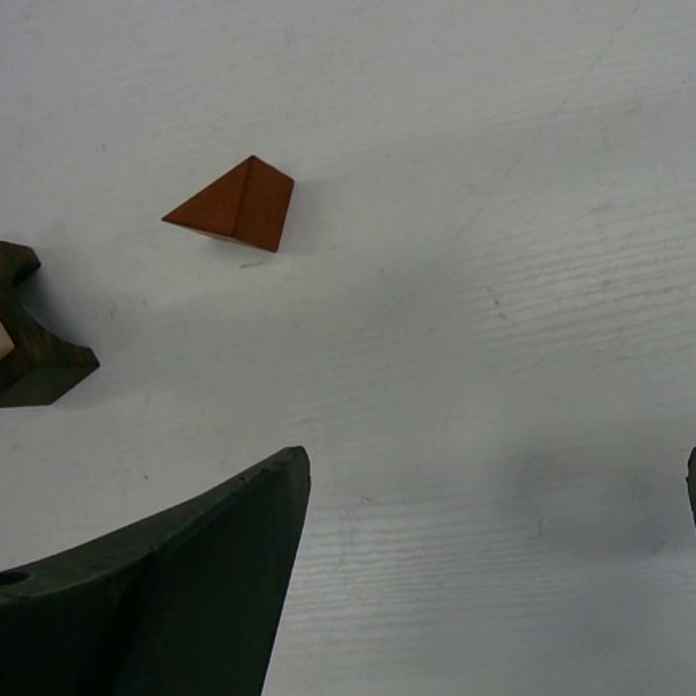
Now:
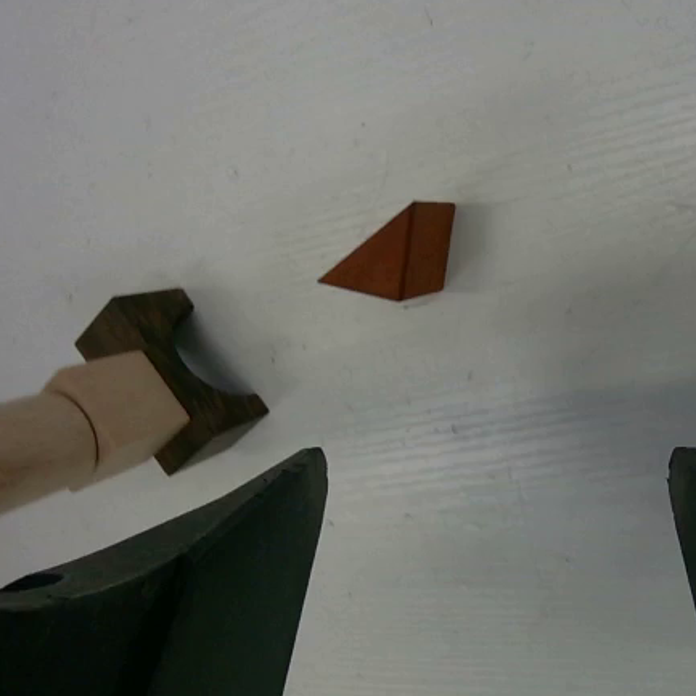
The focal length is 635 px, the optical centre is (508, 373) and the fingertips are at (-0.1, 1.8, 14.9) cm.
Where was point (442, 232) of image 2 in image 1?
[280, 198]
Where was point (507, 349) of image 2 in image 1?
[328, 304]
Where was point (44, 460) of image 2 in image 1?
out of view
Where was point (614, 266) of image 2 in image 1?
[420, 233]
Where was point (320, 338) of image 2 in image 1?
[161, 294]
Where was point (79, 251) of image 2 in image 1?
out of view
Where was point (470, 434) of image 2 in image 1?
[287, 381]
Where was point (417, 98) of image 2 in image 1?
[270, 97]
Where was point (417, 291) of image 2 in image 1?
[250, 237]
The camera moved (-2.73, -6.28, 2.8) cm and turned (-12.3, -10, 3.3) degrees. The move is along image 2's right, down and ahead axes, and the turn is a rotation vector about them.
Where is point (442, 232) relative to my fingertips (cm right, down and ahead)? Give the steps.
In image 1: (280, 198)
Lens distortion: small
Corrected for the turn = (280, 198) rotated by (12.3, 10, -3.3) degrees = (372, 64)
Disparity in y = 64 - 232 = -168 px
Pixels from centre = 64 - 373 = -309 px
Depth = (focal length * move down - pixels from centre * move ahead) / disparity = (635 * (-6.28) - (-309) * 2.8) / (-168) = (-3987.8 - (-865.2)) / (-168) = -3122.6 / (-168) = 18.6 cm
Right of the camera = (x - centre x) * depth / focal length = (442 - 508) * 18.6 / 635 = -1.9 cm
Down from the camera = (y - centre y) * depth / focal length = (232 - 373) * 18.6 / 635 = -4.1 cm
Offset = (right, down, depth) - fingertips = (-1.9, -4.1, 18.6) - (-0.1, 1.8, 14.9) = (-1.8, -5.9, 3.7) cm
Between the fingers? no
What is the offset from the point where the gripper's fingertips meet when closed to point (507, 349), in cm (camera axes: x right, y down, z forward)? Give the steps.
In image 1: (328, 304)
Lens distortion: small
Corrected for the turn = (328, 304) rotated by (12.3, 10, -3.3) degrees = (431, 173)
Disparity in y = 173 - 349 = -176 px
Pixels from centre = 173 - 373 = -200 px
Depth = (focal length * move down - pixels from centre * move ahead) / disparity = (635 * (-6.28) - (-200) * 2.8) / (-176) = (-3987.8 - (-560)) / (-176) = -3427.8 / (-176) = 19.5 cm
Right of the camera = (x - centre x) * depth / focal length = (507 - 508) * 19.5 / 635 = 0.0 cm
Down from the camera = (y - centre y) * depth / focal length = (349 - 373) * 19.5 / 635 = -0.7 cm
Offset = (right, down, depth) - fingertips = (0.0, -0.7, 19.5) - (-0.1, 1.8, 14.9) = (0.1, -2.5, 4.6) cm
Between the fingers? no
